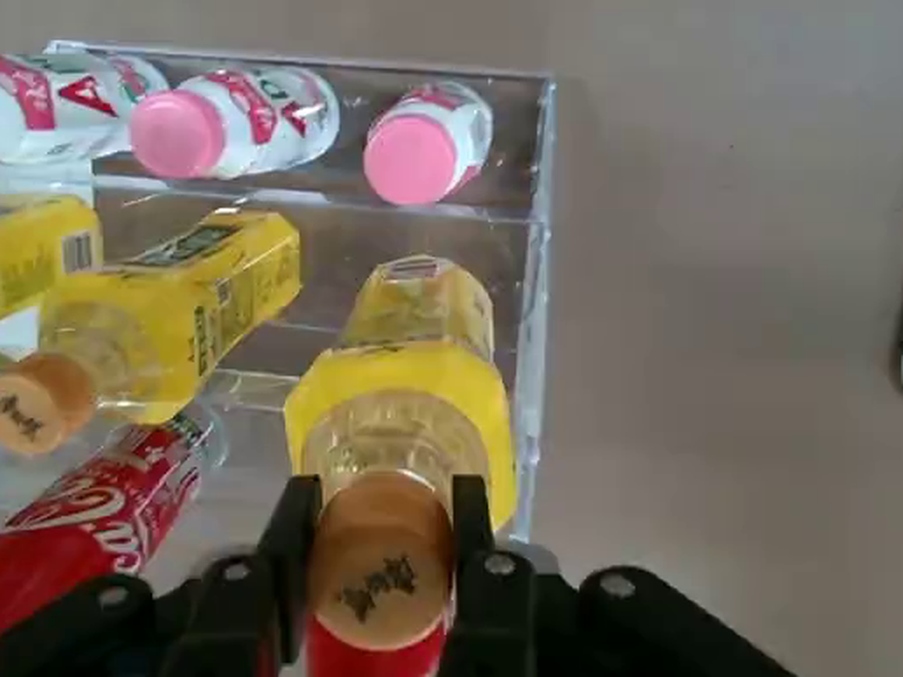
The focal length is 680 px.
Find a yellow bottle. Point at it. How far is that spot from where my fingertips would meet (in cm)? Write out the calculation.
Where the fingertips would meet: pixel (390, 504), depth ≈ 15.6 cm
Yellow bottle: pixel (135, 333), depth ≈ 25.1 cm
Forward = object depth - fingertip depth = 25.1 - 15.6 = 9.5 cm
Right of the fingertips ≈ -10.0 cm
Down from the fingertips ≈ -3.0 cm
Straight-line distance = sqrt(forward^2 + right^2 + down^2) = sqrt(9.5^2 + (-10.0)^2 + (-3.0)^2) = 14.1 cm
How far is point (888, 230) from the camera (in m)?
0.47
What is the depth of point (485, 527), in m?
0.12
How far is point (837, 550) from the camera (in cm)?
53.1
